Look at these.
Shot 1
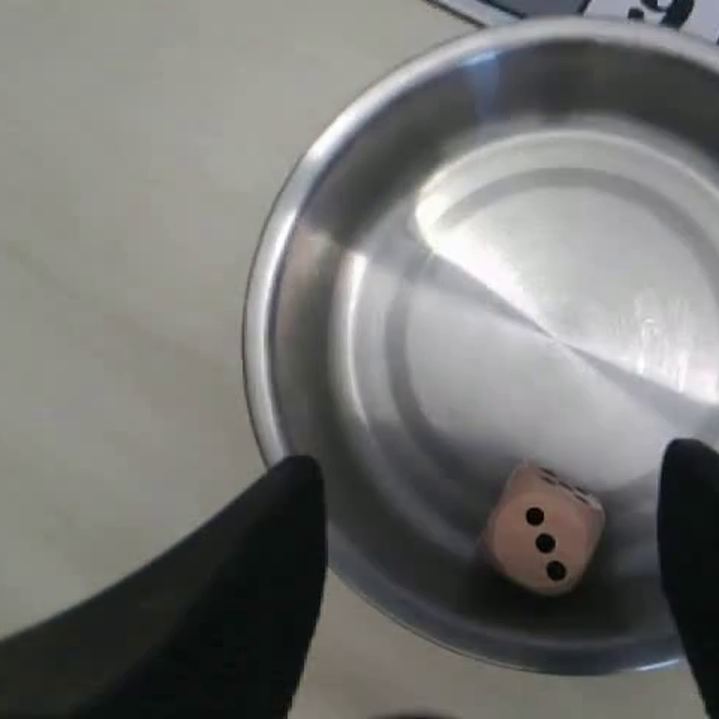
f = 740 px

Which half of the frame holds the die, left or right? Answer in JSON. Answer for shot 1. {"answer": "right"}
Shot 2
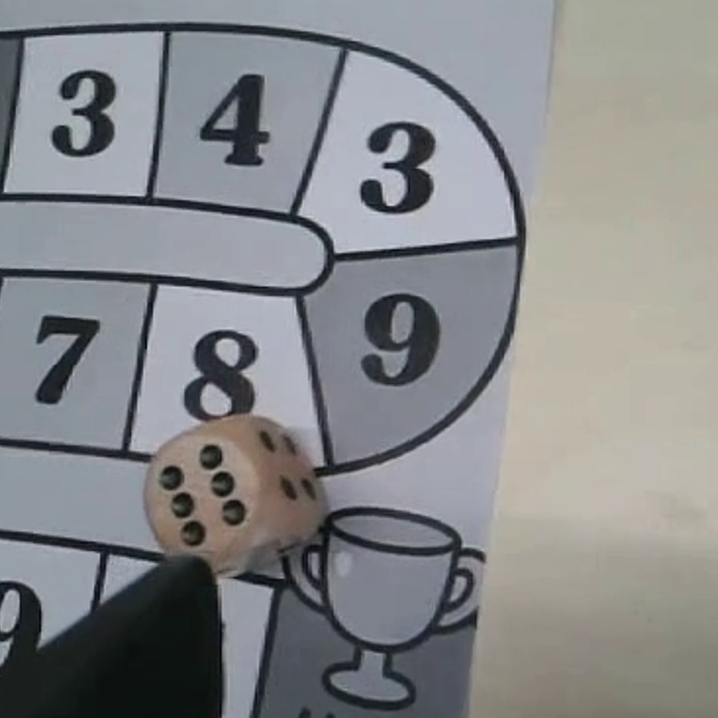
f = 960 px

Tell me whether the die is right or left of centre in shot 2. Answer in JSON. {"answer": "left"}
